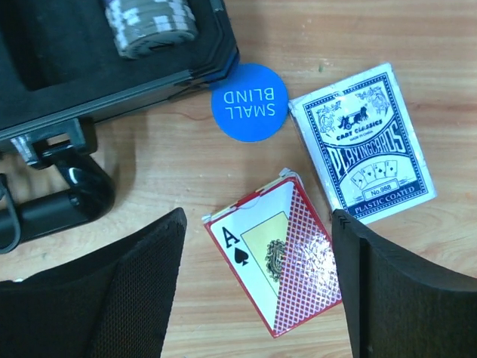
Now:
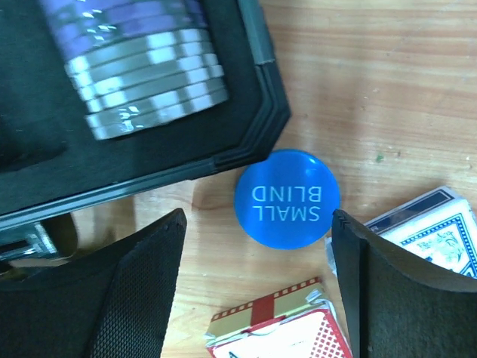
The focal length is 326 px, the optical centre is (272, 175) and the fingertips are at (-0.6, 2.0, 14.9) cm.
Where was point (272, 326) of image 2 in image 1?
[255, 200]
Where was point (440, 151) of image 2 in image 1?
[362, 60]
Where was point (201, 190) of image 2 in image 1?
[192, 106]
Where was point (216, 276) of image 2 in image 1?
[210, 177]
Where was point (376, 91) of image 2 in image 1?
[310, 21]
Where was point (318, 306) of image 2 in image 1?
[288, 176]
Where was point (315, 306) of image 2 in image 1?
[286, 176]
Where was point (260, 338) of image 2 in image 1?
[245, 212]
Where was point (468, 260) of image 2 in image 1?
[393, 115]
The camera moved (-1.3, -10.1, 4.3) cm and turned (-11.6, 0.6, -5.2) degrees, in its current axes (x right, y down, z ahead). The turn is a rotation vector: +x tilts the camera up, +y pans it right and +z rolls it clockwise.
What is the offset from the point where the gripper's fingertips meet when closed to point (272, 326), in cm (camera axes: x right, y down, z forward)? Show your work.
Match in image 1: (255, 200)
Lens distortion: small
Corrected for the turn = (255, 200) rotated by (11.6, -0.6, 5.2) degrees = (252, 132)
Disparity in y = 132 - 326 = -194 px
Pixels from centre = 132 - 175 = -43 px
Depth = (focal length · move down - pixels from centre · move ahead) / disparity = (326 · (-10.1) - (-43) · 4.3) / (-194) = (-3292.6 - (-184.9)) / (-194) = -3107.7 / (-194) = 16.0 cm
Right of the camera = (x - centre x) · depth / focal length = (272 - 272) · 16.0 / 326 = 0.0 cm
Down from the camera = (y - centre y) · depth / focal length = (326 - 175) · 16.0 / 326 = 7.4 cm
Offset = (right, down, depth) - fingertips = (0.0, 7.4, 16.0) - (-0.6, 2.0, 14.9) = (0.6, 5.4, 1.1) cm
Between the fingers? no
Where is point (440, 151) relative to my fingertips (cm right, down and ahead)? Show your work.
Match in image 1: (362, 60)
Lens distortion: small
Corrected for the turn = (362, 60) rotated by (11.6, -0.6, 5.2) degrees = (381, -11)
Disparity in y = -11 - 151 = -162 px
Pixels from centre = -11 - 175 = -186 px
Depth = (focal length · move down - pixels from centre · move ahead) / disparity = (326 · (-10.1) - (-186) · 4.3) / (-162) = (-3292.6 - (-799.8)) / (-162) = -2492.8 / (-162) = 15.4 cm
Right of the camera = (x - centre x) · depth / focal length = (440 - 272) · 15.4 / 326 = 7.9 cm
Down from the camera = (y - centre y) · depth / focal length = (151 - 175) · 15.4 / 326 = -1.1 cm
Offset = (right, down, depth) - fingertips = (7.9, -1.1, 15.4) - (-0.6, 2.0, 14.9) = (8.5, -3.1, 0.5) cm
Between the fingers? no
